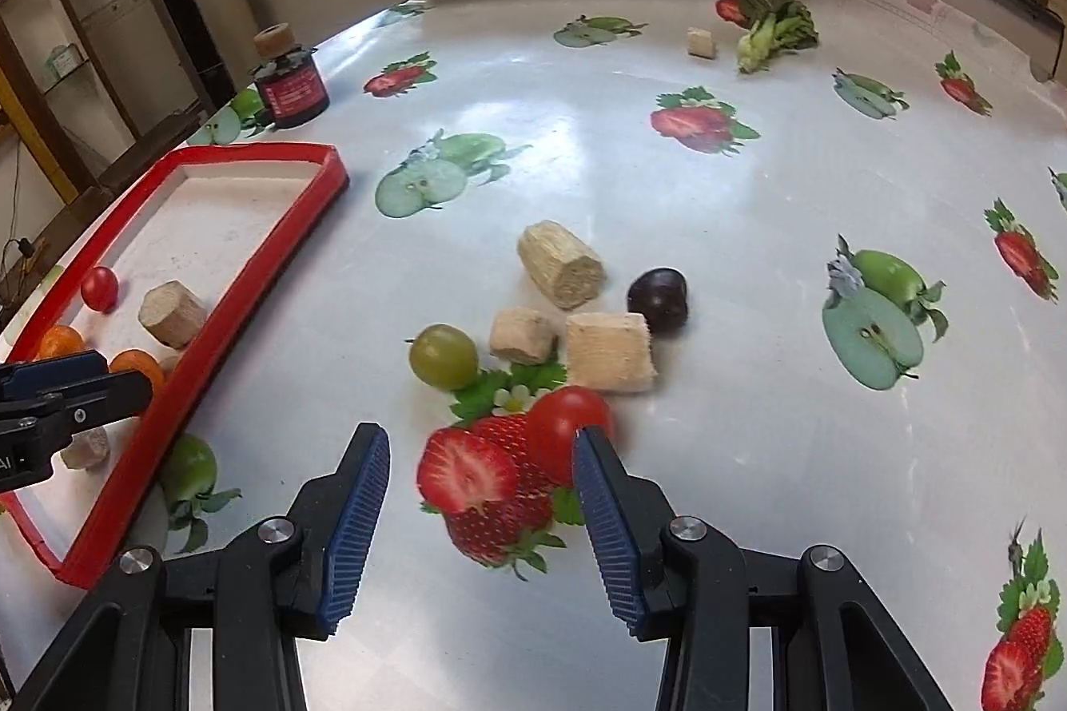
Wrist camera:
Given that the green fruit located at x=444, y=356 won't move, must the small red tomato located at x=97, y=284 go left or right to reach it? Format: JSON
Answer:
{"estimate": "right"}
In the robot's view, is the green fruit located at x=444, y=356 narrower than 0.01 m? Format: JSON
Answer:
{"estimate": false}
